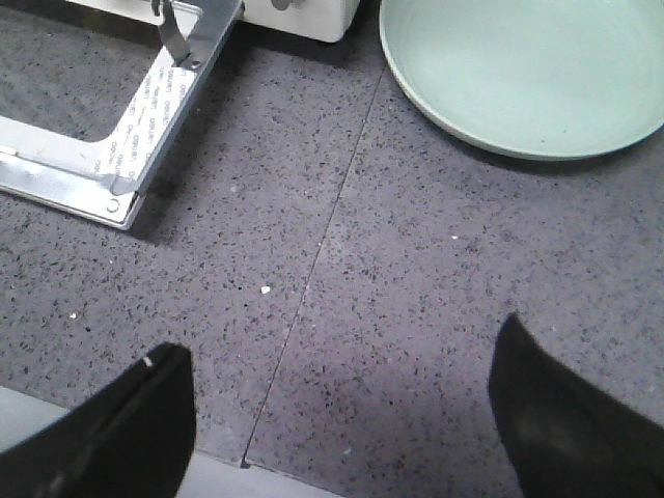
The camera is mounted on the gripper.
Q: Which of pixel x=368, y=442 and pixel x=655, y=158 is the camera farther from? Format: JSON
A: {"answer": "pixel x=655, y=158"}
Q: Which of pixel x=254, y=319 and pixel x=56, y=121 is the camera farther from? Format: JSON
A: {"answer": "pixel x=56, y=121"}
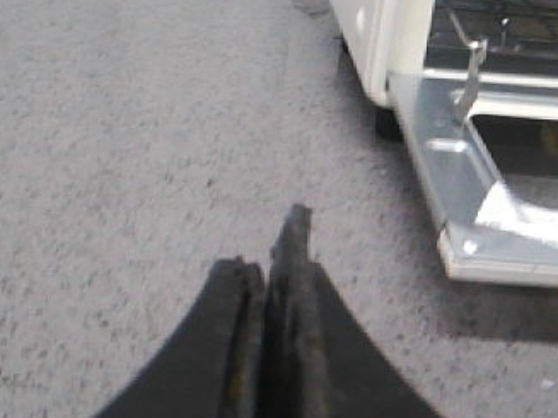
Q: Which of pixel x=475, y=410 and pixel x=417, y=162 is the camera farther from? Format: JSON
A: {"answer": "pixel x=417, y=162"}
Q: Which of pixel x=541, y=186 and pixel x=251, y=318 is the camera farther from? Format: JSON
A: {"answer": "pixel x=541, y=186"}
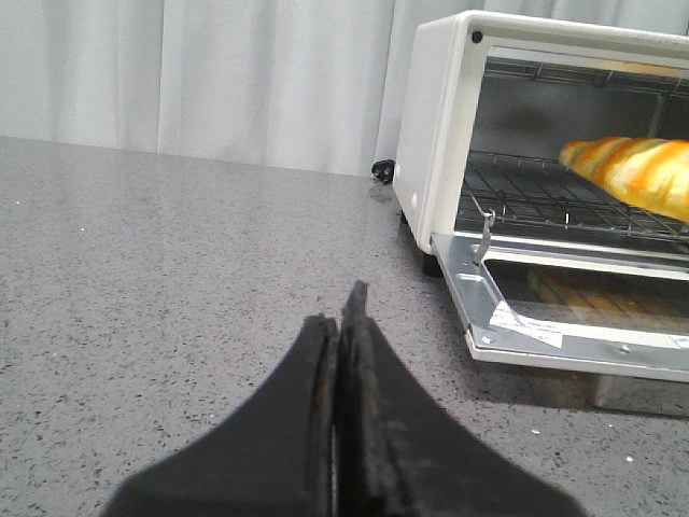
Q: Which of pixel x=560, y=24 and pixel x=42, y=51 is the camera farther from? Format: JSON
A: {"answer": "pixel x=42, y=51"}
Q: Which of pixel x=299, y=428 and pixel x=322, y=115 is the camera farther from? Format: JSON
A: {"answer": "pixel x=322, y=115"}
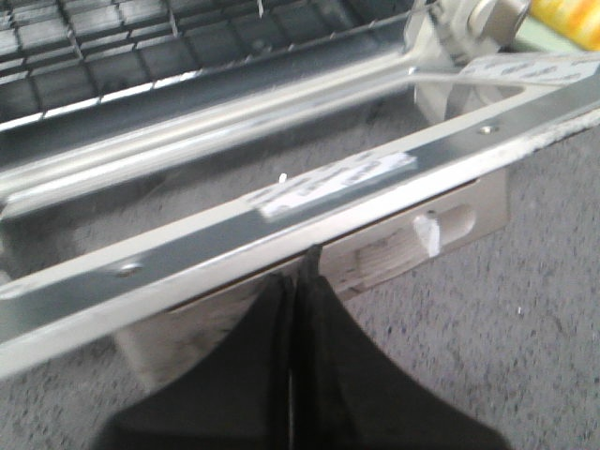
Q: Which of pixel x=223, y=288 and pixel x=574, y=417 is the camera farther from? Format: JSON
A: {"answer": "pixel x=574, y=417"}
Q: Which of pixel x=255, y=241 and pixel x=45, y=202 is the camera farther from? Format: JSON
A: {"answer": "pixel x=45, y=202"}
